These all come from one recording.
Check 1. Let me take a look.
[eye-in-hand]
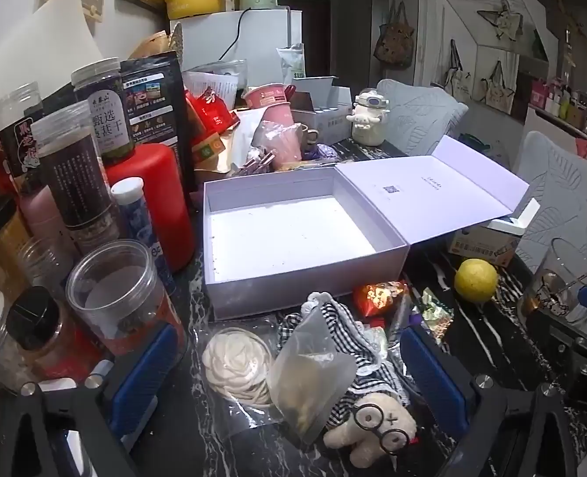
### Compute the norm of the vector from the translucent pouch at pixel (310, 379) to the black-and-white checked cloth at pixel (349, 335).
5.6 centimeters

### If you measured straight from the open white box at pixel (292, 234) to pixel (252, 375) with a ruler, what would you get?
21.8 centimeters

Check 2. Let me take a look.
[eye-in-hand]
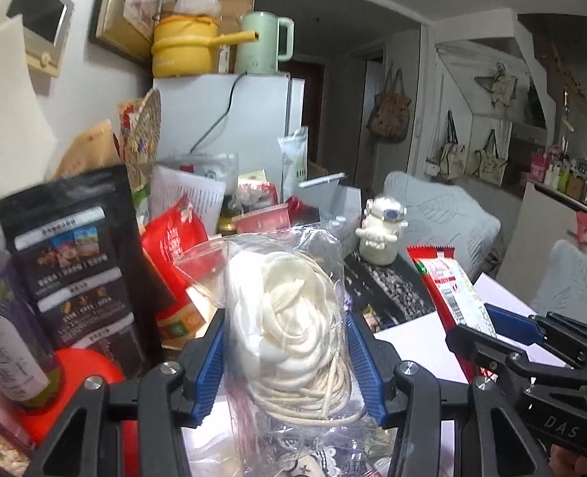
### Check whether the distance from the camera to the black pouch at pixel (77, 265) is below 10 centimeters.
nope

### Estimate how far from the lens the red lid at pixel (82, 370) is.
13.1 centimeters

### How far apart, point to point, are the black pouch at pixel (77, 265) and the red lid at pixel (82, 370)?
8.6 centimeters

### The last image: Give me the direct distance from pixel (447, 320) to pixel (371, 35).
281.0 centimeters

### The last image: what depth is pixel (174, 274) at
25.0 centimeters

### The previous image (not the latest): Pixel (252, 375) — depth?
21.4 centimeters

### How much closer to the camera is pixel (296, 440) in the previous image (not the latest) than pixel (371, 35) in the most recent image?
180.3 centimeters

